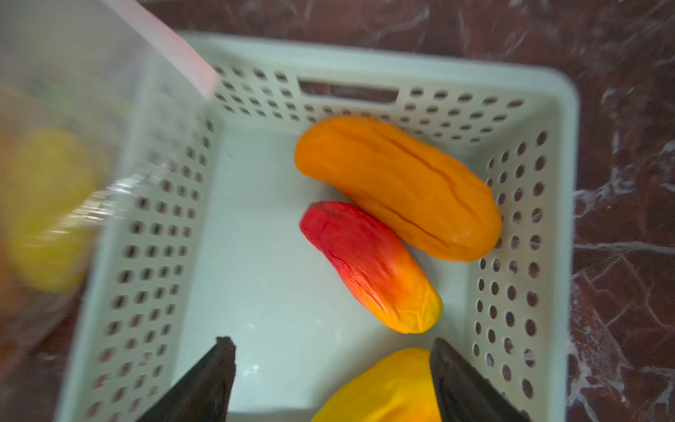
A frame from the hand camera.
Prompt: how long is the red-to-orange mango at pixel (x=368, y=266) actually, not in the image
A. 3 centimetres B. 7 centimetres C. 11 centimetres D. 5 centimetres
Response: C

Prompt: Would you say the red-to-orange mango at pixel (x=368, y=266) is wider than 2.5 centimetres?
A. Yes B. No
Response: A

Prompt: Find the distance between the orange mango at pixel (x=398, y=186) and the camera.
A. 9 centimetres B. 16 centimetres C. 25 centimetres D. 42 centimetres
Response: B

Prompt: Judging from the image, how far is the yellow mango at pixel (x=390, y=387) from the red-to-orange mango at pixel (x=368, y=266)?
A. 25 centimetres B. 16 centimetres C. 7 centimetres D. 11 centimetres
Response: C

